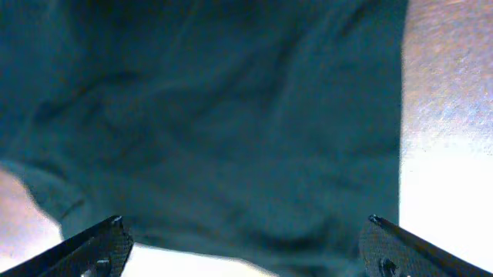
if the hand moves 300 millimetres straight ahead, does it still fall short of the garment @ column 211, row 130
No
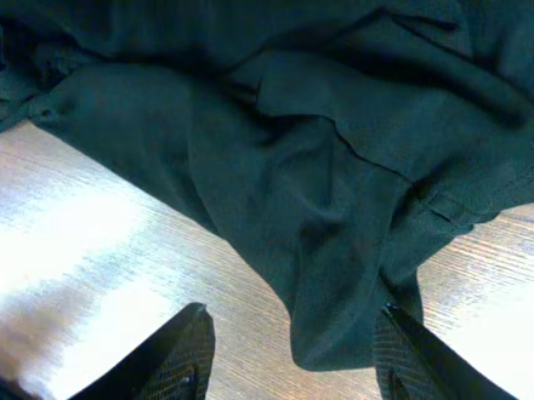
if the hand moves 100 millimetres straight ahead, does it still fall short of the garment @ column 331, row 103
Yes
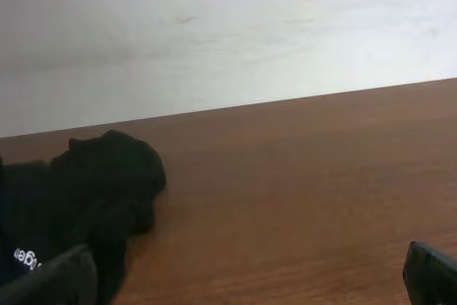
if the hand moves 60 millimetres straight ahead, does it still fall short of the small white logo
Yes
